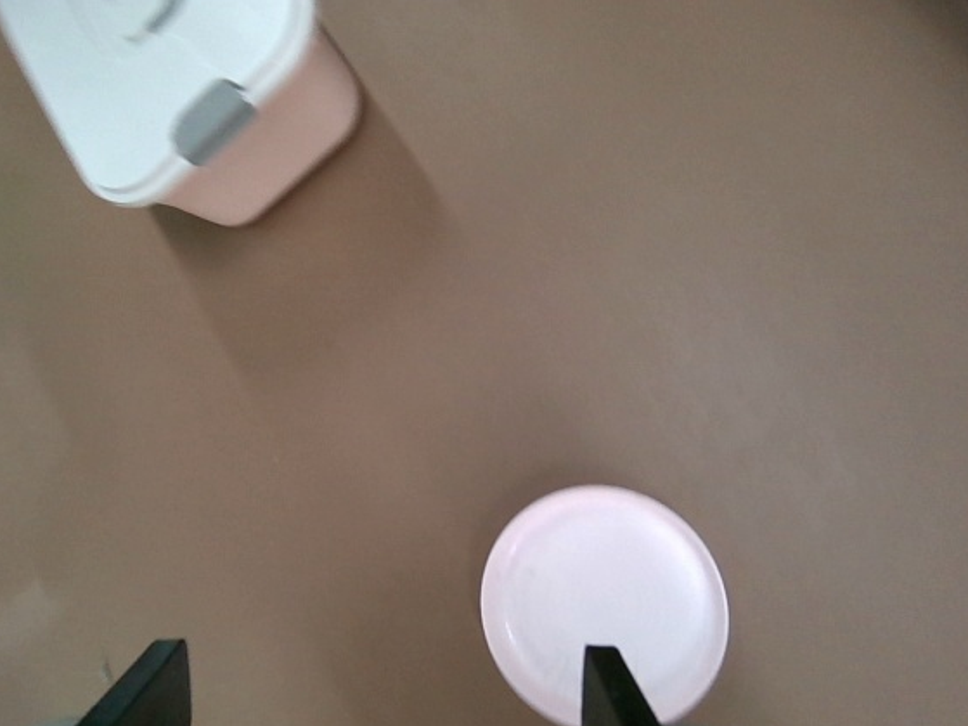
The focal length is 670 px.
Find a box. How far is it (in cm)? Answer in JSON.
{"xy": [174, 85], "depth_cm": 50.2}
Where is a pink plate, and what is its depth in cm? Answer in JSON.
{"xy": [605, 603], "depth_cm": 51.8}
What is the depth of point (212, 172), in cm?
54.9
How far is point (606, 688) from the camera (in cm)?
12.7
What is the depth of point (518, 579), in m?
0.542
